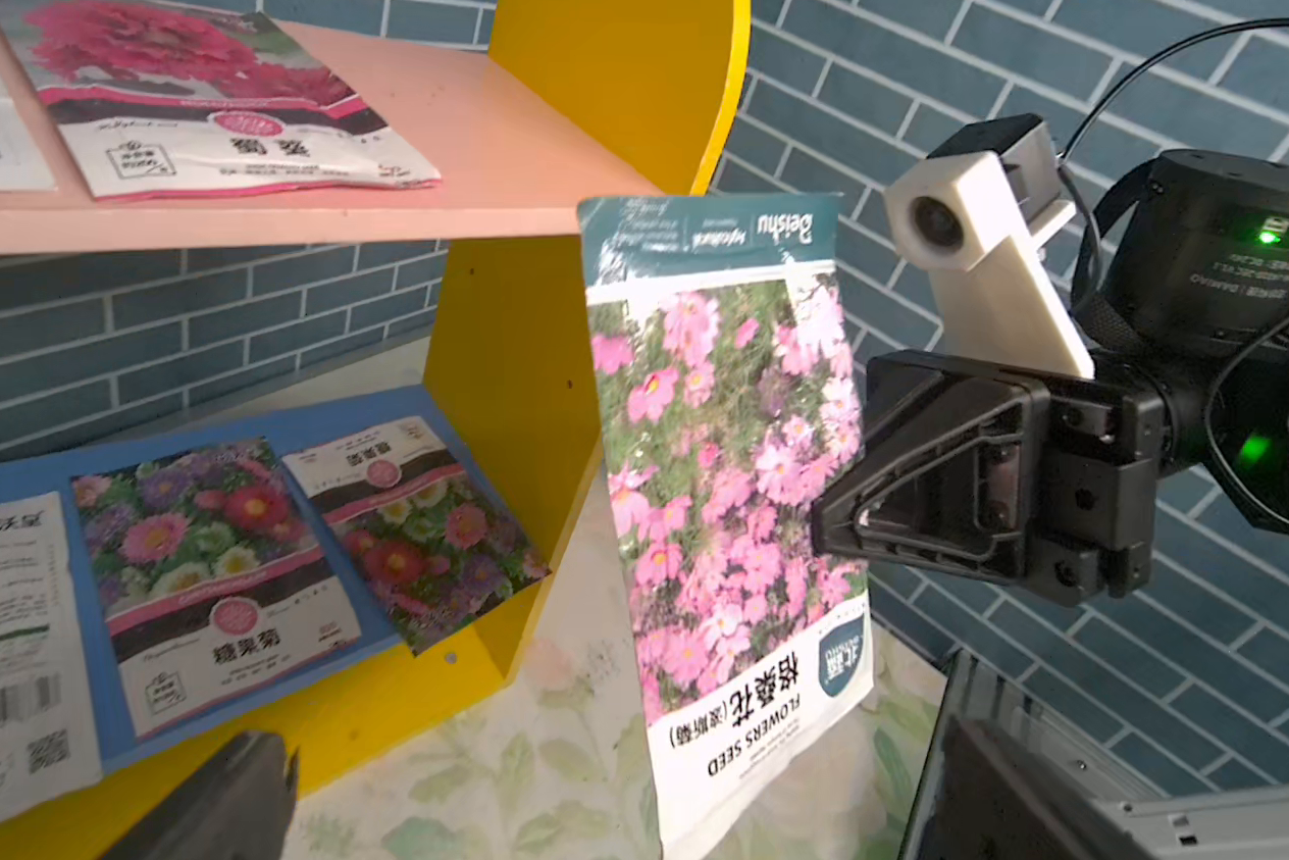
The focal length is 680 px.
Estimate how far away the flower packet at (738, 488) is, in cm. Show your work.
Actual span ≈ 16.9 cm
Opposite edges: (704, 197), (772, 778)
Span in pixels = sqrt((772 - 704)^2 + (778 - 197)^2) = 585 px
Depth = focal length * actual span / span in pixels = 680 * 16.9 / 585 = 19.6 cm
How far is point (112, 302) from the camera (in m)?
0.582
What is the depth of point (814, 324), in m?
0.224
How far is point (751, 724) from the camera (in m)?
0.206
